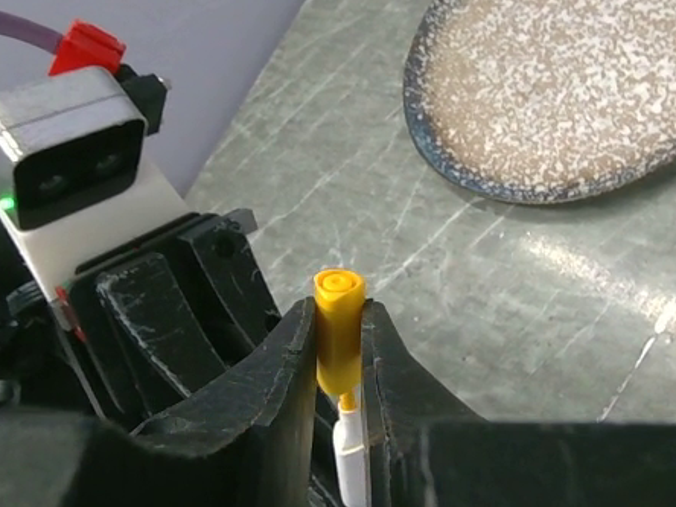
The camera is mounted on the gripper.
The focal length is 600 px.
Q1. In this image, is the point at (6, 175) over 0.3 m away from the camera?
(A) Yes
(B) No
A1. B

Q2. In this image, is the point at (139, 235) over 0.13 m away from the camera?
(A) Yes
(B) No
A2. A

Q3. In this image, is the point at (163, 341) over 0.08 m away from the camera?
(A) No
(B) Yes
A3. B

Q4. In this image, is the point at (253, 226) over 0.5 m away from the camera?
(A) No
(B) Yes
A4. A

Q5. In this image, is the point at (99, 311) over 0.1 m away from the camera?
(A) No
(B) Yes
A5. B

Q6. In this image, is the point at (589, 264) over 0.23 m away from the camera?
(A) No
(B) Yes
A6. B

